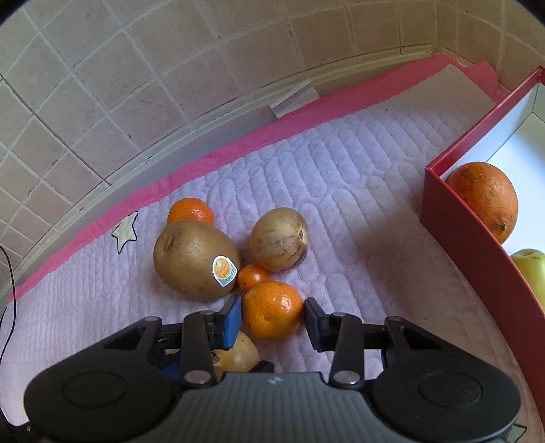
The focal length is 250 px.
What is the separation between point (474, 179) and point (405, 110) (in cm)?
14.2

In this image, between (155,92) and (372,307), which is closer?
(372,307)

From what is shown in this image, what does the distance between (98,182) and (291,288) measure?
1.035 feet

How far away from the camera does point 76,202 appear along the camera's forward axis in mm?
300

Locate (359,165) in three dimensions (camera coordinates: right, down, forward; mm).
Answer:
(75, -67, 207)

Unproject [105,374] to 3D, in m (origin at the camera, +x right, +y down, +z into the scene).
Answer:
(-0.044, 0.035, 0.049)

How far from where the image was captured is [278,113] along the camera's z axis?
0.907 feet

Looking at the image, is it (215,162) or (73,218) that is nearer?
(215,162)

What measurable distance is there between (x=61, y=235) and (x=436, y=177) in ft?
1.59

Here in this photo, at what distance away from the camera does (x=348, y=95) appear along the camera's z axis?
0.823 feet

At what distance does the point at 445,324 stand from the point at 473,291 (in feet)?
0.11

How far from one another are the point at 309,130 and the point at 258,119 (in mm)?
74

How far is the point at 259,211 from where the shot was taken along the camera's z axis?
0.720 feet

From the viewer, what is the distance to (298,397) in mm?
50

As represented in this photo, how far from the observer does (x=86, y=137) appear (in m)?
0.23

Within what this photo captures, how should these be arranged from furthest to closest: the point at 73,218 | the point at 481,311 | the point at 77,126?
the point at 73,218
the point at 77,126
the point at 481,311

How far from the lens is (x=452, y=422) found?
33 mm

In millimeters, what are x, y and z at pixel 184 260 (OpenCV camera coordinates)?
(-57, 12, 155)

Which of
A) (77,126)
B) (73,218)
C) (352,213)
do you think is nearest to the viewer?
(352,213)

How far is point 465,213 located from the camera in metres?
0.11

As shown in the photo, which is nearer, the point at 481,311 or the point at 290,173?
the point at 481,311

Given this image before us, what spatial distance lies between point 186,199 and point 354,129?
0.565ft

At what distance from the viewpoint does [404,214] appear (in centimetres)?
17.7
